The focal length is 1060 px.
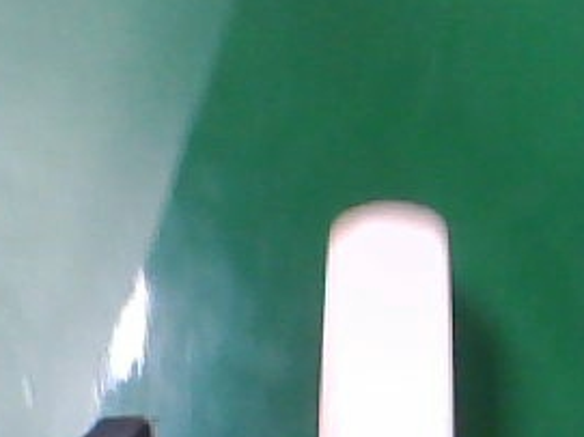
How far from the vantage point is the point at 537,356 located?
0.373 meters

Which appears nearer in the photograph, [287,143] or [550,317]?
[550,317]

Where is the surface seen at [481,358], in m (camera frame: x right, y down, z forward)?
(0.068, 0.050, 0.374)

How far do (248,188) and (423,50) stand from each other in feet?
0.306

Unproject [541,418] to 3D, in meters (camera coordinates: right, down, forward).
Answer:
(0.087, 0.070, 0.363)

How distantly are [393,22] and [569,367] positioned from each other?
164 millimetres

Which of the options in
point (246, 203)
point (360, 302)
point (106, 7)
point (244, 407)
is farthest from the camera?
point (106, 7)

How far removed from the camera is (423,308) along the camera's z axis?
324 millimetres

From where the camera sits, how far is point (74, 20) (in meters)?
0.460

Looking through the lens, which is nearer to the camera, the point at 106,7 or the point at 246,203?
the point at 246,203

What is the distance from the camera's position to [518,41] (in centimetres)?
43.3

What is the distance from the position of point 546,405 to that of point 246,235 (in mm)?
128

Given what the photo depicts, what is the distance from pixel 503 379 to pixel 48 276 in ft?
0.567

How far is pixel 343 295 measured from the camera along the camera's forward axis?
1.078 ft

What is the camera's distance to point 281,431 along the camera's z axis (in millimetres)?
370

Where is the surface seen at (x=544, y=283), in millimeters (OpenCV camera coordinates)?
(93, 24, 385)

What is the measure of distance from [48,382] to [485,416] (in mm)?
156

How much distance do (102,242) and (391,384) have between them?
0.478ft

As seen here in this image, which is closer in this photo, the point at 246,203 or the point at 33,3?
the point at 246,203

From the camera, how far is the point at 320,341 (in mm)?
383

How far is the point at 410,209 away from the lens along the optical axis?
1.326 ft

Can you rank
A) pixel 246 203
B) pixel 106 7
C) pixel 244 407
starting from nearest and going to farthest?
pixel 244 407, pixel 246 203, pixel 106 7

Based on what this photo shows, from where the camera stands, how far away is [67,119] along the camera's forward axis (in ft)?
1.441
